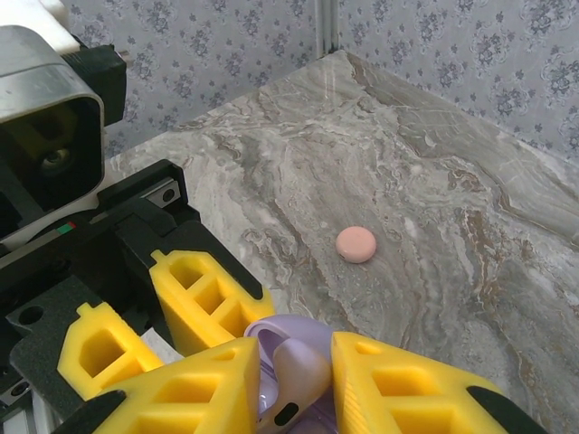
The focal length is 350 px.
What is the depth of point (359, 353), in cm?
7.8
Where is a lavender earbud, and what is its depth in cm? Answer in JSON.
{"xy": [303, 366], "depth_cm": 8.2}
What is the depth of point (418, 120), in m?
0.603
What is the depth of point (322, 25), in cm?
79.2
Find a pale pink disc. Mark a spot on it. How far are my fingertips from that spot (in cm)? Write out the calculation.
Where the fingertips would meet: at (294, 351), depth ≈ 9.3 cm
Pale pink disc: at (355, 244), depth ≈ 43.7 cm
Ahead = object depth - fingertip depth = 43.7 - 9.3 = 34.4 cm
Right of the fingertips ≈ 7.8 cm
Down from the fingertips ≈ -0.2 cm
Distance = √(ahead² + right² + down²) = √(34.4² + 7.8² + (-0.2)²) = 35.3 cm
